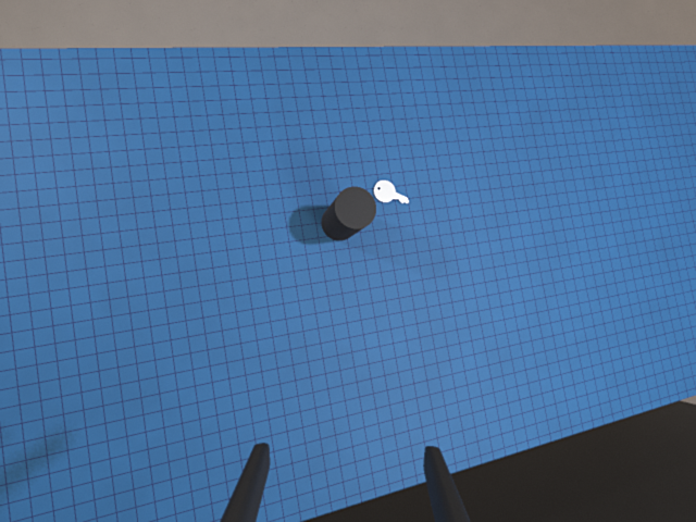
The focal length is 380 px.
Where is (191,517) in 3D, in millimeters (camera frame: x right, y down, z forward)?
(-149, 244, 363)

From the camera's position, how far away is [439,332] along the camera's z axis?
44.2cm

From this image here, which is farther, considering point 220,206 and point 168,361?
point 220,206

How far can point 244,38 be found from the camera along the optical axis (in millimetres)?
1198

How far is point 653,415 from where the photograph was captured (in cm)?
93.2

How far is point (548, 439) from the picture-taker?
1.514ft

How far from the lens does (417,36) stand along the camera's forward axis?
1.348m

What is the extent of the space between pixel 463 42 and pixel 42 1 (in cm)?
132.5

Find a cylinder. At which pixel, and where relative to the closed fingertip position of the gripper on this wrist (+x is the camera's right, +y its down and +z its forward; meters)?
(348, 213), offset (0.001, -0.098, 0.248)

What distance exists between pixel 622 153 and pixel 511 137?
0.179 metres

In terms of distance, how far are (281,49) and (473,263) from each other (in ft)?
1.099

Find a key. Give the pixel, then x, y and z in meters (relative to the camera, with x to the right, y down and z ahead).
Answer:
(387, 193), at (0.046, -0.079, 0.441)

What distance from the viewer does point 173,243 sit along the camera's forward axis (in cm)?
38.4

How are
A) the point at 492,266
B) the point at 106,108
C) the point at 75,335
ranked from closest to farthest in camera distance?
1. the point at 75,335
2. the point at 106,108
3. the point at 492,266

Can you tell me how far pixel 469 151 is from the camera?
18.75 inches

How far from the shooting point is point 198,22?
116.9 cm

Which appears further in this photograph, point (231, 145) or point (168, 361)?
point (231, 145)

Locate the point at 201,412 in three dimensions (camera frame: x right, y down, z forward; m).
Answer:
(-0.144, 0.149, 0.374)

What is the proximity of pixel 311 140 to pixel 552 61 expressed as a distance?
0.363m
